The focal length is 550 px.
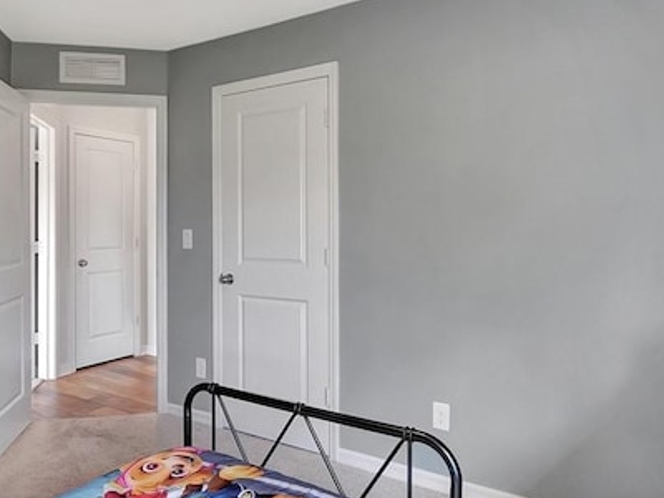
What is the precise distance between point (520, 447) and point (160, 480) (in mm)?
1661

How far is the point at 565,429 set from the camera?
2.34 meters

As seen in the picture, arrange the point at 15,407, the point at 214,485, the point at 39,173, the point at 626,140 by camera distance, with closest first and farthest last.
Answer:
1. the point at 214,485
2. the point at 626,140
3. the point at 15,407
4. the point at 39,173

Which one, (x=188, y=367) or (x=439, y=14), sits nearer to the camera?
(x=439, y=14)

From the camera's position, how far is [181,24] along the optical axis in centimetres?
315

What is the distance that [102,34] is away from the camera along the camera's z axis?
3.28 metres

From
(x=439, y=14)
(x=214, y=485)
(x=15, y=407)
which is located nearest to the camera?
(x=214, y=485)

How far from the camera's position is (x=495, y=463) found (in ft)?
8.22

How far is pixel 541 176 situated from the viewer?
7.83 ft

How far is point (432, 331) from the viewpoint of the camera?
2657 mm

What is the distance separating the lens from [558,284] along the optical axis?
2.35m

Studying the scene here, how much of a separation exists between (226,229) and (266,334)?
27.1 inches

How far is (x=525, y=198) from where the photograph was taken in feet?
7.95

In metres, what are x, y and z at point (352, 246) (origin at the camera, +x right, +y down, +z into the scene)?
(0.11, -0.01, 2.89)

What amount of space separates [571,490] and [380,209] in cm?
151

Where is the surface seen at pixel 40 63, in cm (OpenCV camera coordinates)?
(-183, -116, 341)

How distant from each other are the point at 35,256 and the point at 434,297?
11.5 ft

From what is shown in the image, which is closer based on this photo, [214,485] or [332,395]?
[214,485]

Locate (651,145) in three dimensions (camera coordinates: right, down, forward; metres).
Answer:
(1.23, -0.40, 2.16)

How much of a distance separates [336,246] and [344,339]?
0.50 m

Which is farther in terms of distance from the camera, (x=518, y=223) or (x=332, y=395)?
(x=332, y=395)

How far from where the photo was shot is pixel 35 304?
14.9 feet

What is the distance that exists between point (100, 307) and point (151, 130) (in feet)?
6.01
